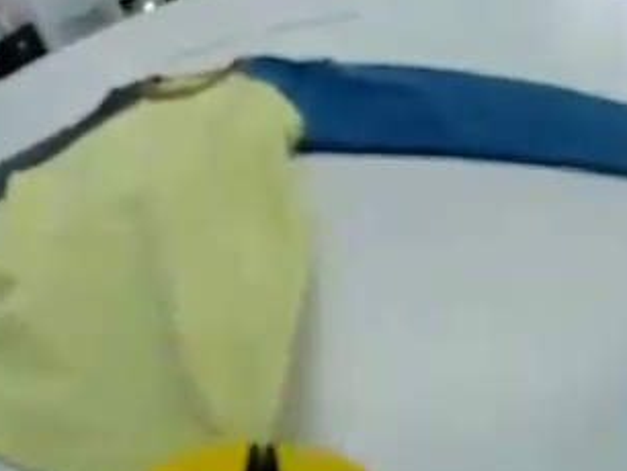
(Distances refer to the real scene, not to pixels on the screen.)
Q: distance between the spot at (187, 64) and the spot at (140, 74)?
8.9 centimetres.
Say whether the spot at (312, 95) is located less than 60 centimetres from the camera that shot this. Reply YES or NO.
YES.
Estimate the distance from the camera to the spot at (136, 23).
98.4 centimetres.
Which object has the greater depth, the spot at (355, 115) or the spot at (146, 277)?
The spot at (355, 115).
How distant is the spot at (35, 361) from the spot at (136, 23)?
106.3 centimetres.
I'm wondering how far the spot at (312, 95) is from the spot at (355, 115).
5.7 centimetres.
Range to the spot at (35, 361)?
20.3 centimetres.
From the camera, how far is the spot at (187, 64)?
52.6 centimetres.
